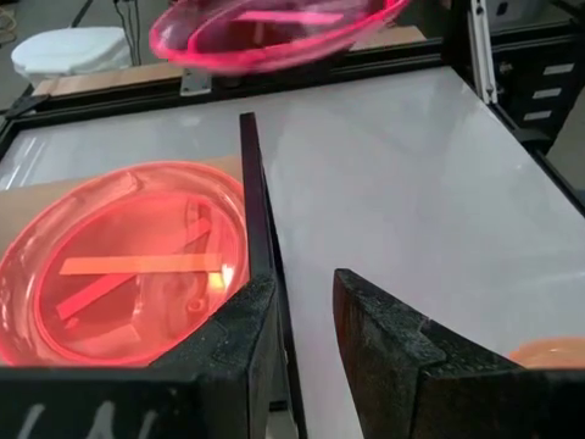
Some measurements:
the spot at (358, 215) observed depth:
0.45 meters
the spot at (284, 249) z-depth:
0.42 meters
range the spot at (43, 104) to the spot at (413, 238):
0.64 meters
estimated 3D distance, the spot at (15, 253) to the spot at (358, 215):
0.33 meters
